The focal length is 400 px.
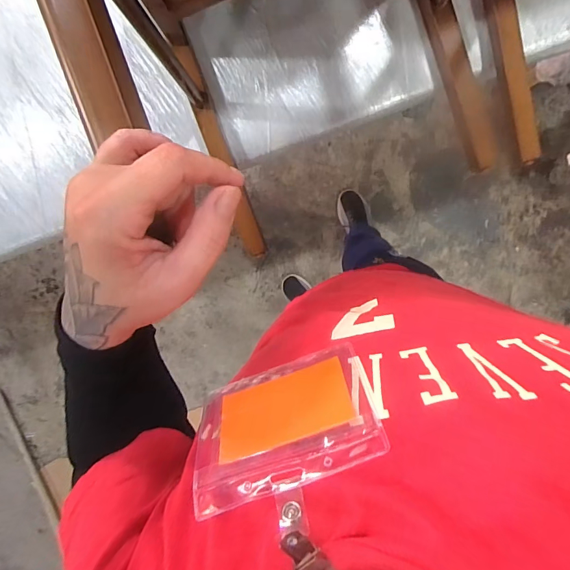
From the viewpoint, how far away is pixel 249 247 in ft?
2.380

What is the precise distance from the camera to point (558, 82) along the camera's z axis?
1111 mm

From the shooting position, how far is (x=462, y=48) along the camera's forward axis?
645 millimetres

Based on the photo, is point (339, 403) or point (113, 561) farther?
point (113, 561)

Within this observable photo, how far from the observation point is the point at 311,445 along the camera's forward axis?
20.4cm

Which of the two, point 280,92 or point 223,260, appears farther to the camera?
point 223,260

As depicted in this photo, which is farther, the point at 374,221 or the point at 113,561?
the point at 374,221

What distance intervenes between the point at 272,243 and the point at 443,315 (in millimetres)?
1222

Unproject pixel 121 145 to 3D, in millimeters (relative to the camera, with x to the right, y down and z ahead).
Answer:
(-91, -78, 224)

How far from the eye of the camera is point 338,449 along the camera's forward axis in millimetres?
197

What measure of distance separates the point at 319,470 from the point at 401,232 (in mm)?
1330

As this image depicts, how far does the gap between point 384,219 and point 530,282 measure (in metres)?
0.570

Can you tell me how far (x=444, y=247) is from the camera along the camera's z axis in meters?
1.427

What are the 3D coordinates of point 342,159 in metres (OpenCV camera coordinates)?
(0.198, -0.434, 1.386)

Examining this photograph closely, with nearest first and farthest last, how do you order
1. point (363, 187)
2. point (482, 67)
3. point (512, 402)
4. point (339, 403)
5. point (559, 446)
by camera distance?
point (559, 446)
point (512, 402)
point (339, 403)
point (482, 67)
point (363, 187)

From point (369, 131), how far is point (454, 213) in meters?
0.414

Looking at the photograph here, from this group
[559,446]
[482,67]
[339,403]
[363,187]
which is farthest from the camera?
[363,187]

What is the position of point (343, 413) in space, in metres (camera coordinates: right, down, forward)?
(0.031, 0.069, 0.216)

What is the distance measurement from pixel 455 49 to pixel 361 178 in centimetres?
75.3

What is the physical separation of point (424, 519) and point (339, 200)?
1.316 meters

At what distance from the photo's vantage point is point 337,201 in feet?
4.656

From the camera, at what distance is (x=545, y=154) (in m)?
1.375

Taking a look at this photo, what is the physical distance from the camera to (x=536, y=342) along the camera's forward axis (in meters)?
0.240
